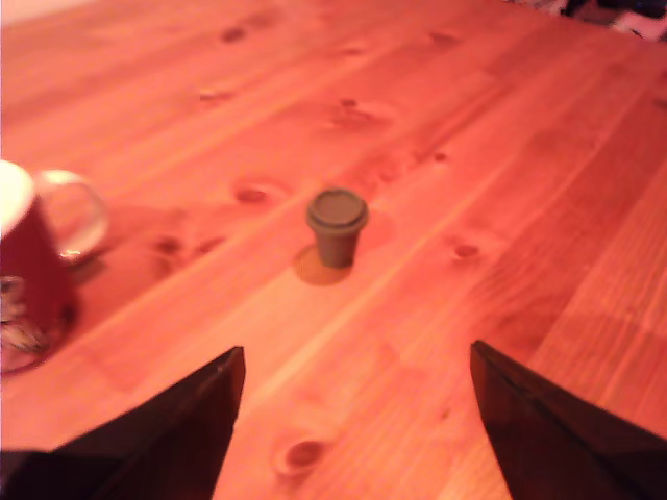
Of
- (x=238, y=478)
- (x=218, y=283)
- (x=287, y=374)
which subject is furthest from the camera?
(x=218, y=283)

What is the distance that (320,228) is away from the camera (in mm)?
257

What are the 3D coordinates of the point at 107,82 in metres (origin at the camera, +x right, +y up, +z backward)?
(-0.216, 0.162, -0.446)

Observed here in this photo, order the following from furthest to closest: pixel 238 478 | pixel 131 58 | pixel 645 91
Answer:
pixel 131 58 → pixel 645 91 → pixel 238 478

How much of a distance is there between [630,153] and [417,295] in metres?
0.232

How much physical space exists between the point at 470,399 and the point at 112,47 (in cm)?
49.9

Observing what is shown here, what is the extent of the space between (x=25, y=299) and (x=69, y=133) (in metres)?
0.224

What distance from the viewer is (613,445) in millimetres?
75

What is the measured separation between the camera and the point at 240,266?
0.941 ft

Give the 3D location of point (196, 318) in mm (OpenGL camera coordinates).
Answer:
(-77, -35, -260)

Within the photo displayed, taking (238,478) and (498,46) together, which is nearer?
(238,478)

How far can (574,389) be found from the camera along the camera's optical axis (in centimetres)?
23.3

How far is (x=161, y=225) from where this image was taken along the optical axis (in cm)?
31.1

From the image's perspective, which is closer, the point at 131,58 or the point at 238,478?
the point at 238,478

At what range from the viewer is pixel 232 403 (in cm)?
11.7

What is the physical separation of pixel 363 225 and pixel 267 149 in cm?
14.9

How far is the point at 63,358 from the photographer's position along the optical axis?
9.51 inches

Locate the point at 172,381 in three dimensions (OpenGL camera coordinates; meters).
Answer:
(-0.081, -0.063, -0.234)

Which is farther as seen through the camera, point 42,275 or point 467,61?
point 467,61

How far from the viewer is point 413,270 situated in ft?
0.939

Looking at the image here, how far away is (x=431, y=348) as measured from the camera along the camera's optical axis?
248mm

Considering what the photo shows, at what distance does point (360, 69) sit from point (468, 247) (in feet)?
0.838

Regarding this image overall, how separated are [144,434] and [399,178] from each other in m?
0.292
